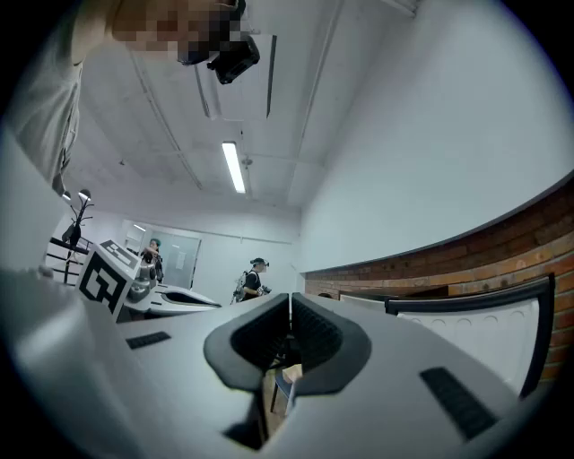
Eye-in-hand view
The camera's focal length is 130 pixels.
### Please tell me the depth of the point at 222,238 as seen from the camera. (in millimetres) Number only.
3129

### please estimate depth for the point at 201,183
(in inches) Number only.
124.6

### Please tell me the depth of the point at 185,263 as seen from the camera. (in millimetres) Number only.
2817

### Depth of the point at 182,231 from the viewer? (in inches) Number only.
118.9

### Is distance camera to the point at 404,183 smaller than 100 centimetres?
yep

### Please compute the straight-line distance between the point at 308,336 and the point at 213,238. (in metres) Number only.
3.574

